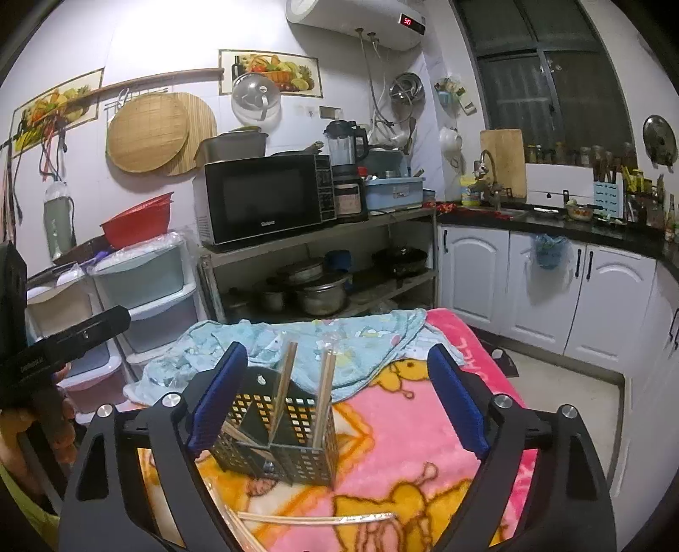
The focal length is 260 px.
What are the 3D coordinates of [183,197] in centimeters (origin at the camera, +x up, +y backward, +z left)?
(34.4, -92.5, 64.8)

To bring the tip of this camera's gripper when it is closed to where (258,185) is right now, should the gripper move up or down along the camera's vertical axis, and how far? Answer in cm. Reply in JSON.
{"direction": "up", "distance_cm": 33.2}

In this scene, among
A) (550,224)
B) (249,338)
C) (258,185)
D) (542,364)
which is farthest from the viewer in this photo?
(542,364)

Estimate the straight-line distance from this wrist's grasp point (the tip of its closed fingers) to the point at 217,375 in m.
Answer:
0.062

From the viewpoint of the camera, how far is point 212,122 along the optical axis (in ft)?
2.944

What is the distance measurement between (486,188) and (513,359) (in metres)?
1.046

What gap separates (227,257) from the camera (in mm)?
736

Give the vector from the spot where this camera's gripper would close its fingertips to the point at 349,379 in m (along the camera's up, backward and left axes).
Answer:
(-0.150, -0.331, -0.021)

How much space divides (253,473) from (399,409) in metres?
0.254

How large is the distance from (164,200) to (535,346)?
173.9 centimetres

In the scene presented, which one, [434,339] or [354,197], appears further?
[354,197]

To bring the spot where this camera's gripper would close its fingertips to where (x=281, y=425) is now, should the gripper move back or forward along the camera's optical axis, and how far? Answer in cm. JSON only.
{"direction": "forward", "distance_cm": 15.4}

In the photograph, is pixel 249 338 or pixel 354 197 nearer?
pixel 249 338

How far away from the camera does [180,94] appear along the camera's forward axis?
76.2 cm

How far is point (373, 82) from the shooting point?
1.346m

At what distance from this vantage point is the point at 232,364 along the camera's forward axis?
99mm

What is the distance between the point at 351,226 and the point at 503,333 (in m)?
1.013

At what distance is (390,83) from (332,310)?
157.4 centimetres

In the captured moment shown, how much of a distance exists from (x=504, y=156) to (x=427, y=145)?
1.751 ft

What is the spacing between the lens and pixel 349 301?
1.159m

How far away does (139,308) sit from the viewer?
2.068 feet

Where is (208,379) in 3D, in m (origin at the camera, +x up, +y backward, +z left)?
(-0.038, -0.085, 0.049)

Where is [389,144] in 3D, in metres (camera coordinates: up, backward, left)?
(0.747, -1.291, -0.293)

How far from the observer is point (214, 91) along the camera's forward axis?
87.2 cm

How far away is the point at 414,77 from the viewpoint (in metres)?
1.257

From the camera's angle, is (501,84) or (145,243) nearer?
(145,243)

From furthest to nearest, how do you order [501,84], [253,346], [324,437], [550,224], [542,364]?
1. [501,84]
2. [542,364]
3. [550,224]
4. [253,346]
5. [324,437]
